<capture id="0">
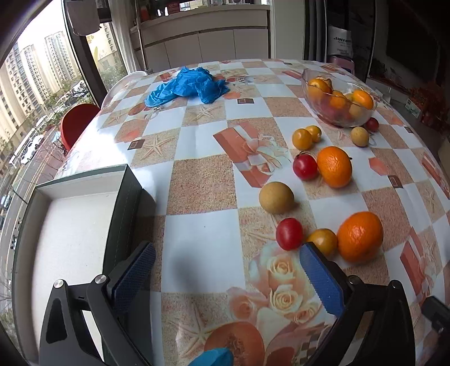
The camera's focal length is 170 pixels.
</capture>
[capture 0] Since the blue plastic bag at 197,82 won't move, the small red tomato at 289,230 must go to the left in the image to meet it.
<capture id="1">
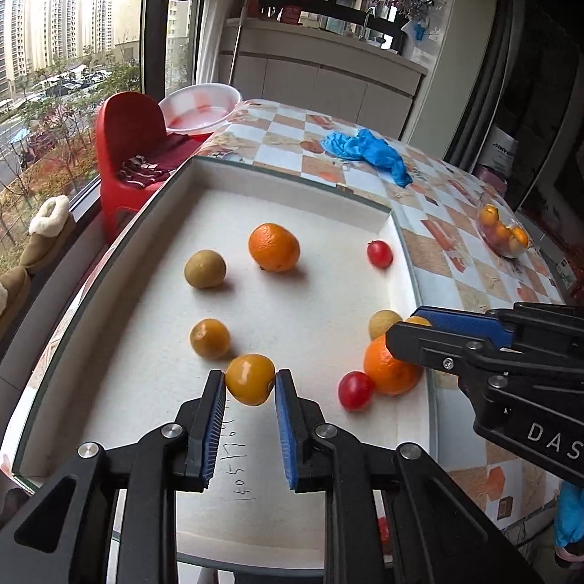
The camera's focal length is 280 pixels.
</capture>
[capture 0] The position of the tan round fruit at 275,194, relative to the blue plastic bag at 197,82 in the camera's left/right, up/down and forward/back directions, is 8.6 cm right, 19.2 cm down and 13.3 cm back.
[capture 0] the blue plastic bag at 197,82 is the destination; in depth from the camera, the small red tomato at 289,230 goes farther
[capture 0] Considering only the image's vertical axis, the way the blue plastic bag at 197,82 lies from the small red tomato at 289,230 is up.
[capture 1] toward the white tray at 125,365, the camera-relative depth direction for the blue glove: closer
